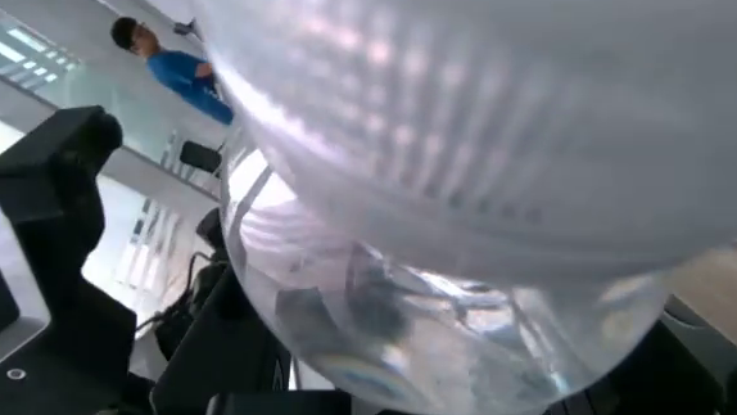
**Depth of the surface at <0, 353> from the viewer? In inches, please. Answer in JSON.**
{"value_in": 8.9}

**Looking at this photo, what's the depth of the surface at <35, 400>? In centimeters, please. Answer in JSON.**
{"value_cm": 24.6}

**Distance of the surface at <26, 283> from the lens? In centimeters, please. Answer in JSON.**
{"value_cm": 20.8}

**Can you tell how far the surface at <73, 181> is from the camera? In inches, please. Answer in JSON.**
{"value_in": 7.7}

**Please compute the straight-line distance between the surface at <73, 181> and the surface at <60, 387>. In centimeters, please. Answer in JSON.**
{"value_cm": 13.8}

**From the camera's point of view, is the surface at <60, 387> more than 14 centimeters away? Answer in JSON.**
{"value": true}

